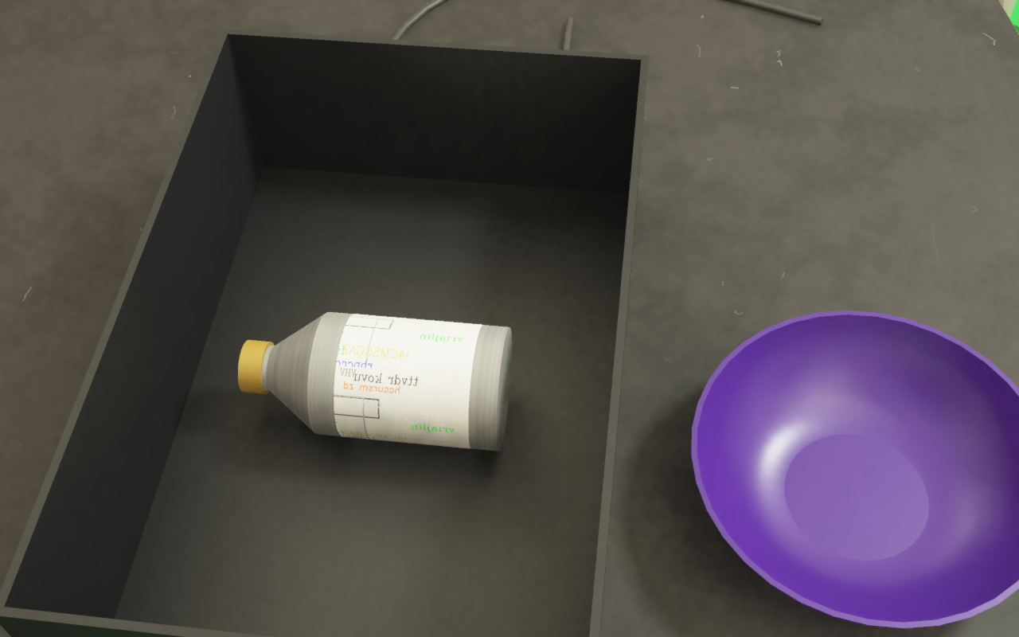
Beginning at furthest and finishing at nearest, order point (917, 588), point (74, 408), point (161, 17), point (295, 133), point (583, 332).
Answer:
1. point (161, 17)
2. point (295, 133)
3. point (583, 332)
4. point (917, 588)
5. point (74, 408)

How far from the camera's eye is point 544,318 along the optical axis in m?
0.754

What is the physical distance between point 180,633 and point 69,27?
0.584 metres

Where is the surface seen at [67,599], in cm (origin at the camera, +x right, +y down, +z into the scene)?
(-21.3, 13.5, 58.7)

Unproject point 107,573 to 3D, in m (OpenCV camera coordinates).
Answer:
(-0.208, 0.132, 0.632)

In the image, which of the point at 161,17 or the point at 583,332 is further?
the point at 161,17

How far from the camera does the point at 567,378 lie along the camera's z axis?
72.7 centimetres

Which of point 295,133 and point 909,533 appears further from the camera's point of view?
point 295,133

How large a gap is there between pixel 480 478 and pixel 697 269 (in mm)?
203

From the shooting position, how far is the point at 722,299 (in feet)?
2.500

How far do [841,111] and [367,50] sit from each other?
0.341 metres

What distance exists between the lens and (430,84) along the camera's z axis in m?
0.755

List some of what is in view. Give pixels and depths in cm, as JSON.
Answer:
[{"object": "bottle", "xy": [389, 379], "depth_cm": 65.3}]

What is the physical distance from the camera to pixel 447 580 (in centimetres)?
65.2

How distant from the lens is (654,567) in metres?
0.657

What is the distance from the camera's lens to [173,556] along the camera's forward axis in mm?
665

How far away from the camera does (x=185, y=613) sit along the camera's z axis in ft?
2.118

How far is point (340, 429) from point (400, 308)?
115 millimetres
